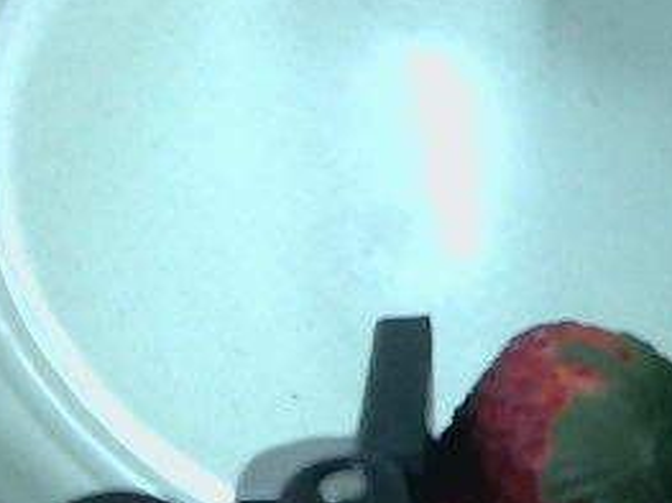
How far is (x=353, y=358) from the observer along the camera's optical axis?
229 millimetres

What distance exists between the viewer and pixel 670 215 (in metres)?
0.193

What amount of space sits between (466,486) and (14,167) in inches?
4.76

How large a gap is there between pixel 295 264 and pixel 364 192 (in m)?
0.021

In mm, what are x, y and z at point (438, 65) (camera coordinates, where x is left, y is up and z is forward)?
(-16, 30, 193)

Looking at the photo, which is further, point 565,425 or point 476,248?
point 476,248

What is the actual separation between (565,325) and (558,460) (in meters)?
0.019

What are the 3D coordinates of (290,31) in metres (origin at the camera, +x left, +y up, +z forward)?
(0.008, 0.036, 0.198)

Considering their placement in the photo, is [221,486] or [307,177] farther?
[221,486]

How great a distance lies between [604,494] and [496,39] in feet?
0.270

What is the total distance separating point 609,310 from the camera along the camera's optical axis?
206 millimetres

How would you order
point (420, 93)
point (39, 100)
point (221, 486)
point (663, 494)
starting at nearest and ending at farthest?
point (663, 494), point (420, 93), point (39, 100), point (221, 486)

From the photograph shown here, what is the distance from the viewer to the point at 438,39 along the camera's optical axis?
0.190 m

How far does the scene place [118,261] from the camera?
232mm

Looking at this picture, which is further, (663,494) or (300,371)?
(300,371)

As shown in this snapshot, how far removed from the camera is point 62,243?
233 mm

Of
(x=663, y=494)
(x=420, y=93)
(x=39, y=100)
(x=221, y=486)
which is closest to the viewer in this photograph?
(x=663, y=494)

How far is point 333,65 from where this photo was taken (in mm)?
199

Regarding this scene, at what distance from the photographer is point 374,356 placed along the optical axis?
0.147 m

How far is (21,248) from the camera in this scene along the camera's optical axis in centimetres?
23.6

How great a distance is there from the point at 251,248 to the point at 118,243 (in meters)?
0.026

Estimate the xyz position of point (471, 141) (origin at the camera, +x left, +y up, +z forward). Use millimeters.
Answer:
(-22, 18, 198)

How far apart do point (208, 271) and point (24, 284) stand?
0.123ft
